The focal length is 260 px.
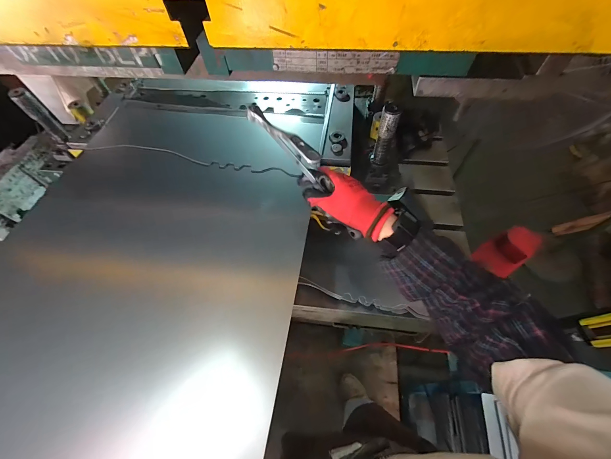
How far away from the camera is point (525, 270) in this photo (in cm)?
192.9

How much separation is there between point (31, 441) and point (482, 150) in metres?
2.735

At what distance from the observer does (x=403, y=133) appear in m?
0.972

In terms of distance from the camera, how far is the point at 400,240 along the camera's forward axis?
329 mm

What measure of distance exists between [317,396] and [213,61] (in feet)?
4.145

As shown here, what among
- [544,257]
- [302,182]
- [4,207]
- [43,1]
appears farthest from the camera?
[544,257]

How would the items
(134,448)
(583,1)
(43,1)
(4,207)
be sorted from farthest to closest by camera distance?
(4,207) > (134,448) > (43,1) > (583,1)

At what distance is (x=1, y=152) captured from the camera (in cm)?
110.2

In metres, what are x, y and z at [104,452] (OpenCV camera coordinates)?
(-0.515, 0.569, 0.657)

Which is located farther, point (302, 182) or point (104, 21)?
point (302, 182)

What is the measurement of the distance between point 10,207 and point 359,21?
1343 millimetres

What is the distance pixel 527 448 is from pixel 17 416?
2.851 feet

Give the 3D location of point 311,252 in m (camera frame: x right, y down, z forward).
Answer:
(0.018, 0.069, 0.765)

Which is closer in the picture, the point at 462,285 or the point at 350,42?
the point at 350,42

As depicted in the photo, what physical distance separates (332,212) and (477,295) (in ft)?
0.678

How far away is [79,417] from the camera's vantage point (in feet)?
2.072

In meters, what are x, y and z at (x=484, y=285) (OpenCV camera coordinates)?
(0.223, 0.069, 0.320)

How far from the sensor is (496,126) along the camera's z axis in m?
1.746

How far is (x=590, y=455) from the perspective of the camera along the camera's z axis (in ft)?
0.608

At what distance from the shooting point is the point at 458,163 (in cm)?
235.0

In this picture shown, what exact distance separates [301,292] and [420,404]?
3.394 ft

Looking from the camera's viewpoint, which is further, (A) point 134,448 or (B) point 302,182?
(A) point 134,448

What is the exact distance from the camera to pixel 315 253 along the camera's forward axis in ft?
2.500
